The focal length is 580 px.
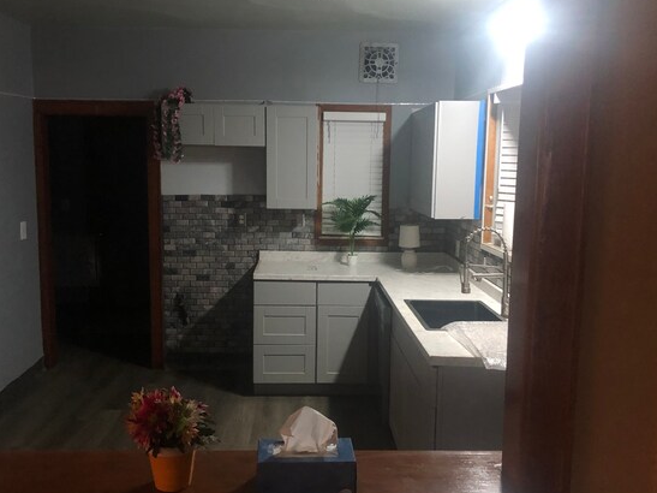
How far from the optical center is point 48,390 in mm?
4099

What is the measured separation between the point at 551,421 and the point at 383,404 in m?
2.57

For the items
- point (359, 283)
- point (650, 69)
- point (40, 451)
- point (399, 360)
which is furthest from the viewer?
point (359, 283)

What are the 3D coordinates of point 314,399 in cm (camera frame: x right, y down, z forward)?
(-10, 107, 403)

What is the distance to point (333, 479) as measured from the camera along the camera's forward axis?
1110mm

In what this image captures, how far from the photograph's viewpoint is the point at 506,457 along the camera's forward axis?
3.97 ft

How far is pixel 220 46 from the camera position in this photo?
4.25 m

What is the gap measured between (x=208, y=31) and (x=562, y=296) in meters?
3.81

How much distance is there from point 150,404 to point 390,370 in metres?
2.41

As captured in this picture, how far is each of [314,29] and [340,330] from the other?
2.17 meters

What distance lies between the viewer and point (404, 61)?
14.1 feet

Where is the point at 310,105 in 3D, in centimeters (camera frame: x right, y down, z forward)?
(-13, -104, 425)

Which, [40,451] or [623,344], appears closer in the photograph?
[623,344]

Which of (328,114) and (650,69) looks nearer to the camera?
(650,69)

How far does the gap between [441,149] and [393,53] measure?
1.11 m

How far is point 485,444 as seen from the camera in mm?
2393

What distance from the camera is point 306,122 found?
162 inches

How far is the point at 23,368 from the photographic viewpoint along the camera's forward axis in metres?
4.10

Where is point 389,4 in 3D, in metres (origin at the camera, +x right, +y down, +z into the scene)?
(0.37, -1.45, 3.46)

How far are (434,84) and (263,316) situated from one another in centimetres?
214

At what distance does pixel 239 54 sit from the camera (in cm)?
427

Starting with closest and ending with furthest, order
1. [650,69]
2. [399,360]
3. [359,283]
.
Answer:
[650,69], [399,360], [359,283]

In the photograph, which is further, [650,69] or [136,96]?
[136,96]
